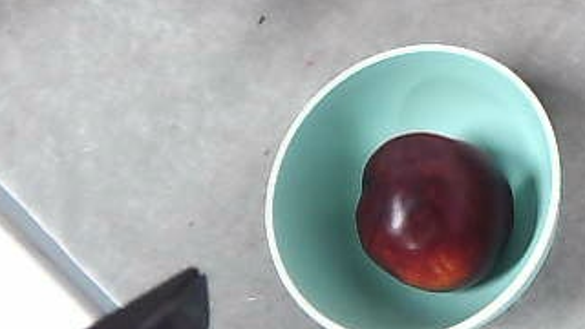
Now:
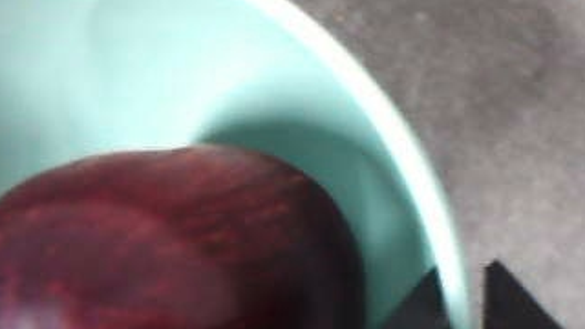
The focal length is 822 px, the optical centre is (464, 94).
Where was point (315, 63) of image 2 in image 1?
[505, 108]
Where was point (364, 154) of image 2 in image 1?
[522, 151]
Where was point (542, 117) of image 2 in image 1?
out of view
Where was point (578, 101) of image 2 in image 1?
out of view
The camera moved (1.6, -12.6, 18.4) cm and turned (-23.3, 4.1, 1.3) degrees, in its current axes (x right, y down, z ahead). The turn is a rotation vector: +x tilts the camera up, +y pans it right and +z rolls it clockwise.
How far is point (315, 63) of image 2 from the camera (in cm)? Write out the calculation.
In image 1: (505, 108)
Lens distortion: small
Corrected for the turn = (505, 108) rotated by (23.3, -4.1, -1.3) degrees = (443, -244)
Parallax in y = -244 - 63 = -307 px
Pixels from centre = -244 - 94 = -338 px
Depth = (focal length * move down - pixels from centre * move ahead) / parallax = (822 * (-12.6) - (-338) * 18.4) / (-307) = (-10357.2 - (-6219.2)) / (-307) = -4138 / (-307) = 13.5 cm
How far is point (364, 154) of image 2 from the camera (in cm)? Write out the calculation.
In image 1: (522, 151)
Lens distortion: small
Corrected for the turn = (522, 151) rotated by (23.3, -4.1, -1.3) degrees = (461, -195)
Parallax in y = -195 - 154 = -349 px
Pixels from centre = -195 - 94 = -289 px
Depth = (focal length * move down - pixels from centre * move ahead) / parallax = (822 * (-12.6) - (-289) * 18.4) / (-349) = (-10357.2 - (-5317.6)) / (-349) = -5039.6 / (-349) = 14.4 cm
